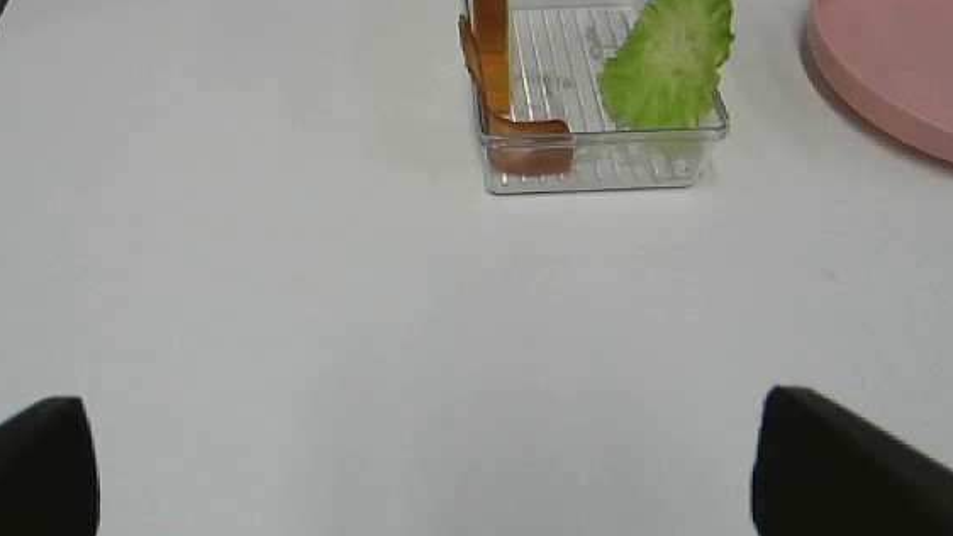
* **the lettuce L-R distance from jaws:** right 15.6 centimeters
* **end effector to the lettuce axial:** 41.5 centimeters
